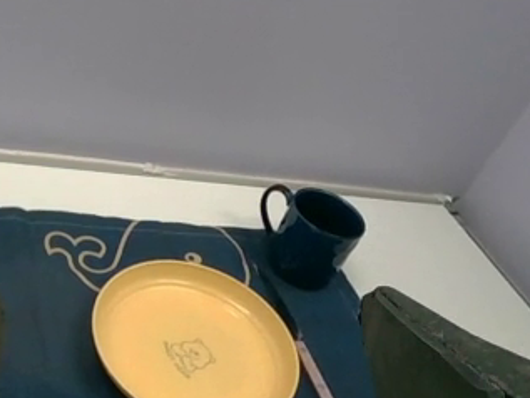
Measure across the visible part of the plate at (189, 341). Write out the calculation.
True size ≈ 19.7 cm
Edge pixels: (98, 299), (291, 396)
Size in the image = √((291 - 98)² + (396 - 299)²) = 216 px
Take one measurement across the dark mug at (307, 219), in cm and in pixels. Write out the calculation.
True size ≈ 10.9 cm
Edge pixels: (275, 269), (326, 193)
Size in the image = √((326 - 275)² + (269 - 193)²) = 92 px
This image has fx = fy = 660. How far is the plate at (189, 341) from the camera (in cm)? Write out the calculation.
Distance from the camera = focal length × true size / size in the image = 660 × 19.7 / 216 = 60.2 cm
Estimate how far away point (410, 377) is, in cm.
11.8
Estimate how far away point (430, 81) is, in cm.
90.2
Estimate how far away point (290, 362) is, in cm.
62.7
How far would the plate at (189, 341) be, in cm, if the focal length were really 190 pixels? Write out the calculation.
Distance from the camera = focal length × true size / size in the image = 190 × 19.7 / 216 = 17.3 cm
